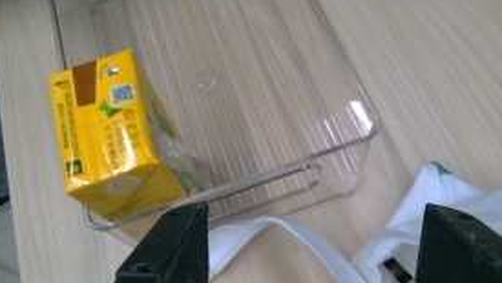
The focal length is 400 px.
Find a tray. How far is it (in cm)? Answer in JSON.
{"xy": [234, 42], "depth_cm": 32.6}
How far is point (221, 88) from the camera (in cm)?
31.0
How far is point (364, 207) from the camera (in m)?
0.265
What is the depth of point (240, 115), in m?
0.299
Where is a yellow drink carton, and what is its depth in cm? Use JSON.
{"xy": [126, 159], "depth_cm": 16.2}
